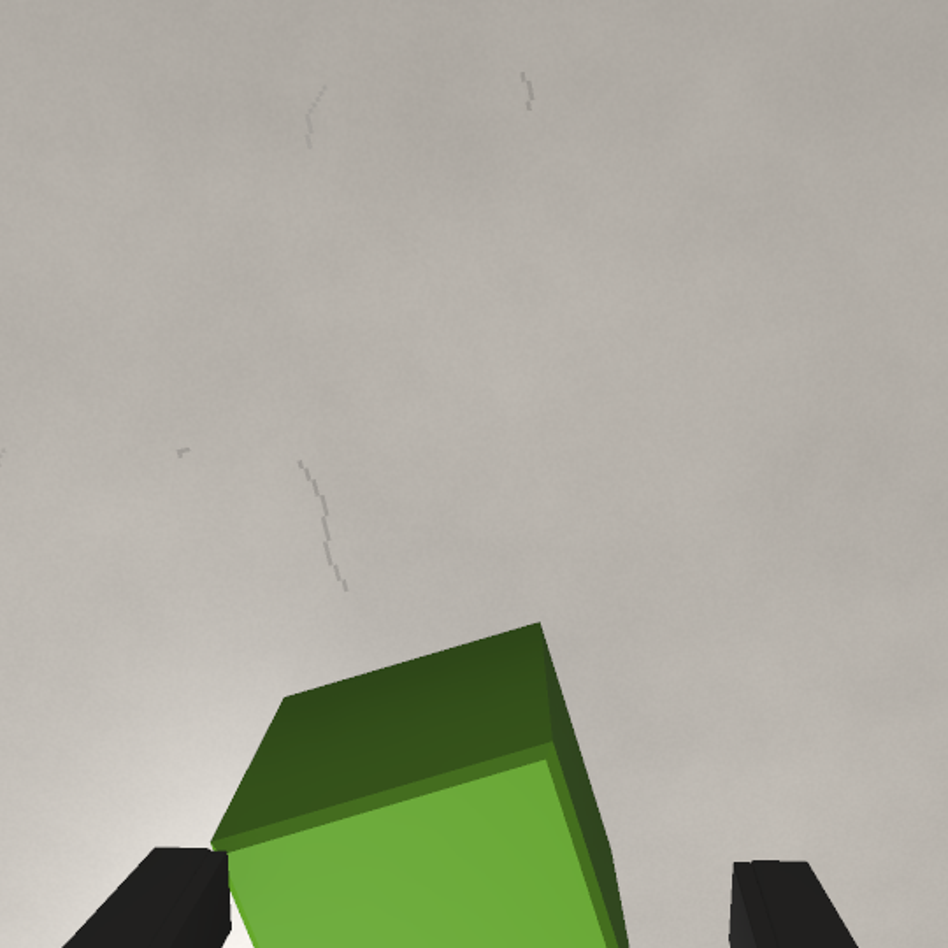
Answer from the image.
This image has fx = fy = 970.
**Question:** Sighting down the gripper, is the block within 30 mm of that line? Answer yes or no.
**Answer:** Yes.

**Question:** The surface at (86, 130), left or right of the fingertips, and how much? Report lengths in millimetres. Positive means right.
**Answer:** -64

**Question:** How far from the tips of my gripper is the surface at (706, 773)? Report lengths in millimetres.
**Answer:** 67

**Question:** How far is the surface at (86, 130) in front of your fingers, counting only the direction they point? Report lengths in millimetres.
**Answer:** 46

